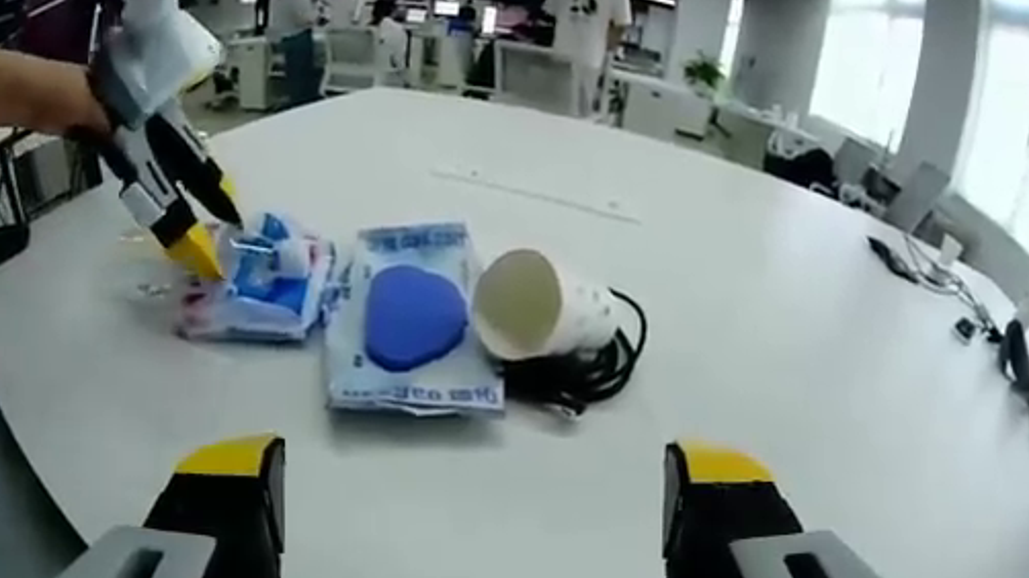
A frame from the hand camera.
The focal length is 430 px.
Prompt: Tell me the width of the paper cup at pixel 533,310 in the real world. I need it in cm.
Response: I'd estimate 5.8 cm.

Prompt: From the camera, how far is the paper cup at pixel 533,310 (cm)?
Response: Maybe 25.2 cm.

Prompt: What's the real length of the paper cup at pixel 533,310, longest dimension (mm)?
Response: It's about 95 mm long.

